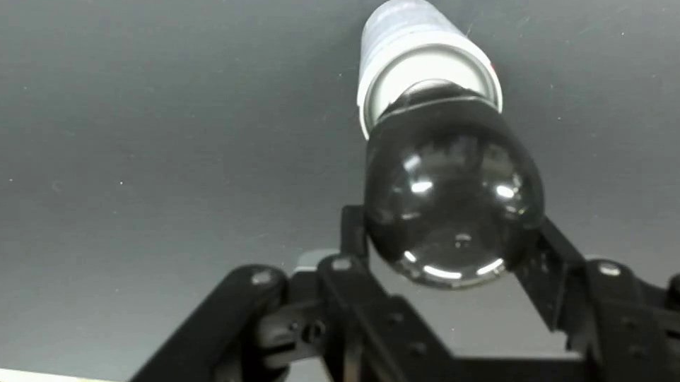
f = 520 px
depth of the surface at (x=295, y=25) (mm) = 313
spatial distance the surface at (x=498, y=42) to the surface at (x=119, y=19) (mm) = 231
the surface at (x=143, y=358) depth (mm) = 441
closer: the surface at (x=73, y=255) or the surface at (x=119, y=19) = surface at (x=119, y=19)
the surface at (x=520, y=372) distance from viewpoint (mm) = 92
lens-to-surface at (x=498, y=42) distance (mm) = 311
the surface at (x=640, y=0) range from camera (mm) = 297
